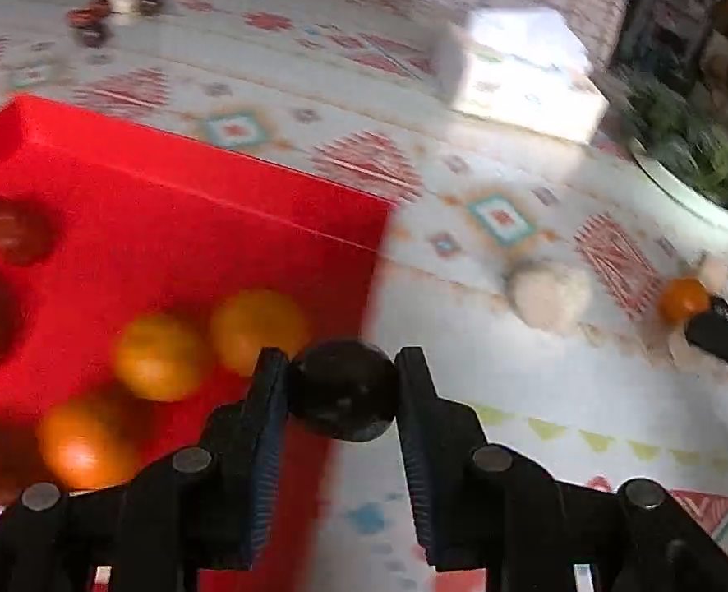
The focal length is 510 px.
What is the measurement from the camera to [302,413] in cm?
11.5

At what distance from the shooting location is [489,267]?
28.7 cm

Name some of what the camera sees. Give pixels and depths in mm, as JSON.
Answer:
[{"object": "dark round fruit", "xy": [342, 389], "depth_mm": 111}, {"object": "red tray", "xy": [195, 178], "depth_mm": 253}]

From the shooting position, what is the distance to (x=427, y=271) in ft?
0.893

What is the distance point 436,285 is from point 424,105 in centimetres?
20.1

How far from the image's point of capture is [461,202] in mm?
321

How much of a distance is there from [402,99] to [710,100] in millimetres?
3521

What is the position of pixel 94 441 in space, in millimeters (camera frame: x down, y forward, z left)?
(49, 140, 84)

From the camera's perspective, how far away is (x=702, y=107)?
279.5 cm

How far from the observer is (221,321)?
0.186 metres

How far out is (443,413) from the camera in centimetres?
9.5

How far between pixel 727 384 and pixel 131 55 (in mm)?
515

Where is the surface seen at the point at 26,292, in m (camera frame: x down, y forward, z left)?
(0.003, 0.195, 0.154)

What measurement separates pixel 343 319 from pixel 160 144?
0.132 meters

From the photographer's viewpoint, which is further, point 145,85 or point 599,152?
point 599,152

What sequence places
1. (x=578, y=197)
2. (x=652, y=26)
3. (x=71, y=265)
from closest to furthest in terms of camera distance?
(x=71, y=265), (x=578, y=197), (x=652, y=26)

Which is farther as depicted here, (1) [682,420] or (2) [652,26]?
(2) [652,26]

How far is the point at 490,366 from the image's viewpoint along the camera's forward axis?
0.240m
